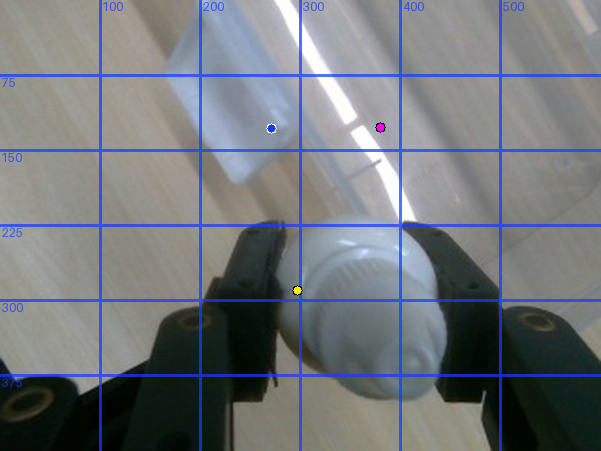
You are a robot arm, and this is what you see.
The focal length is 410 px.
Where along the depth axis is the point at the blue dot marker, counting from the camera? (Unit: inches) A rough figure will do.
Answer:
7
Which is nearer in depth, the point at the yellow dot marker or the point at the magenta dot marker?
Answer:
point at the yellow dot marker
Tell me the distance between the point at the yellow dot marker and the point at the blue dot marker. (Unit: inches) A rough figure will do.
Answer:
4
